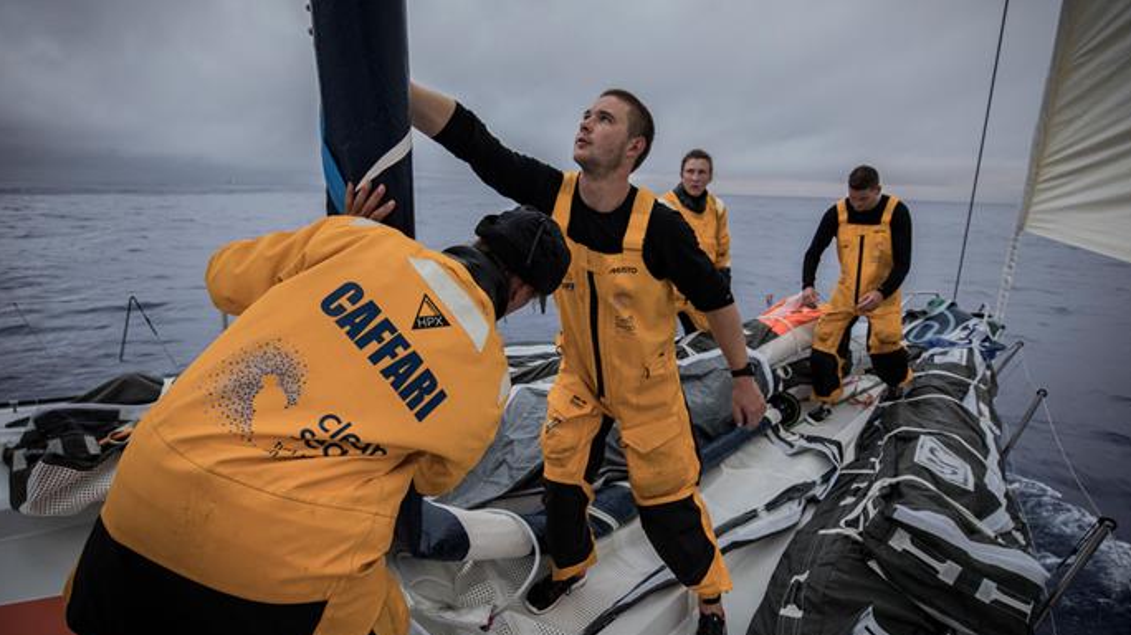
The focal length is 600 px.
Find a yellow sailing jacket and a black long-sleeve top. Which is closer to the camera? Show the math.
Yellow sailing jacket: at (313, 422), depth ~ 103.1 cm
Black long-sleeve top: at (582, 220), depth ~ 180.9 cm
Compare the depths: 103.1 < 180.9
Closer: yellow sailing jacket
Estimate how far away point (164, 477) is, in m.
1.00
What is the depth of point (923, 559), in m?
1.95
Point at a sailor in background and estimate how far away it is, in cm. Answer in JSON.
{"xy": [619, 348], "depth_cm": 182.7}
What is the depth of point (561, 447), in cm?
194.6
